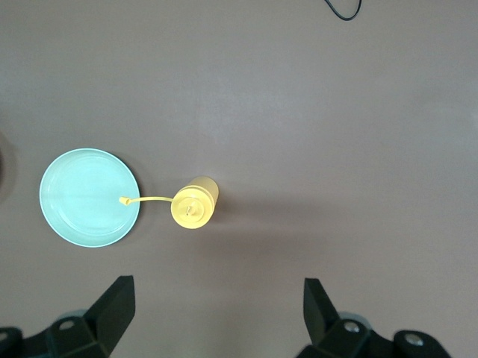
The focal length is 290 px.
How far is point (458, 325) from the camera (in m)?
0.623
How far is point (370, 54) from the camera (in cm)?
55.8
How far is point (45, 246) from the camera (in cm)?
60.3
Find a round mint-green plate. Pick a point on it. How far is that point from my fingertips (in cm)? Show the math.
Where the fingertips would meet: pixel (221, 285), depth ≈ 16.4 cm
Round mint-green plate: pixel (84, 184), depth ≈ 57.8 cm
Ahead = object depth − fingertip depth = 57.8 − 16.4 = 41.4 cm
Right of the fingertips ≈ -30.5 cm
Down from the fingertips ≈ -5.1 cm
Total distance = √(ahead² + right² + down²) = √(41.4² + (-30.5)² + (-5.1)²) = 51.7 cm
